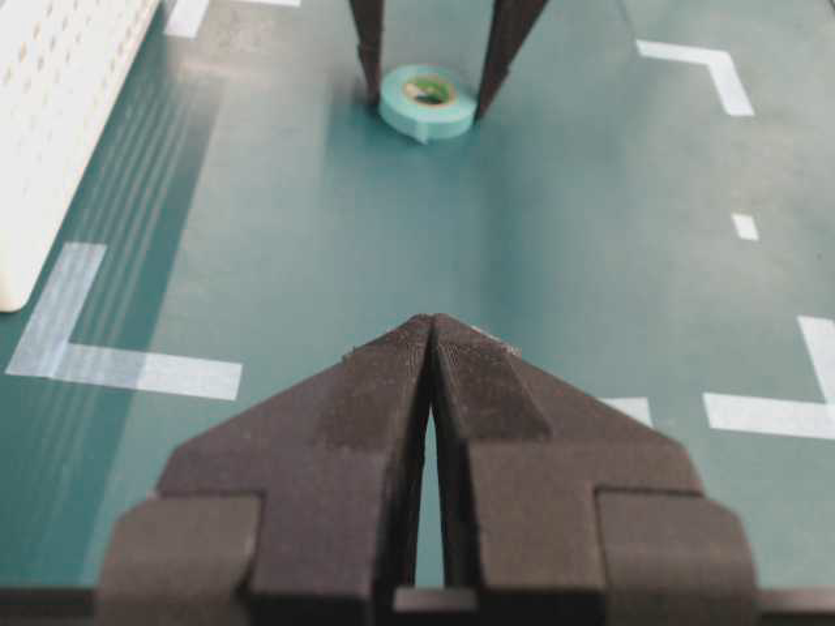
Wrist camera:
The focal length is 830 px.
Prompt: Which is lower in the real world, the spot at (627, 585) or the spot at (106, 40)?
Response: spot at (106, 40)

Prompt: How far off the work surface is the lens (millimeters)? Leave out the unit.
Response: 273

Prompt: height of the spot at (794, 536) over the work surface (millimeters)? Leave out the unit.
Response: 0

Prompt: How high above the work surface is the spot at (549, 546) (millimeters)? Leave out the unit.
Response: 220

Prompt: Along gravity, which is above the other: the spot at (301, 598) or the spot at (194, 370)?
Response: spot at (301, 598)

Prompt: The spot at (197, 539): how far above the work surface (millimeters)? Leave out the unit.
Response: 216

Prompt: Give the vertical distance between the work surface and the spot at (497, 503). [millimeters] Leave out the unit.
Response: 218

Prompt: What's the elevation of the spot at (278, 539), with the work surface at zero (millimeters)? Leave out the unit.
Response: 217

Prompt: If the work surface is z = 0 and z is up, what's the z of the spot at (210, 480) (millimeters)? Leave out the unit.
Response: 215

